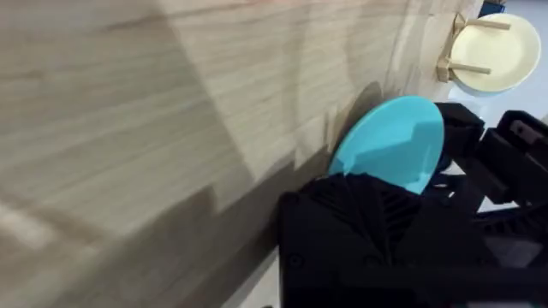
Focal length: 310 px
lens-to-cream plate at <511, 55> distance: 46 cm
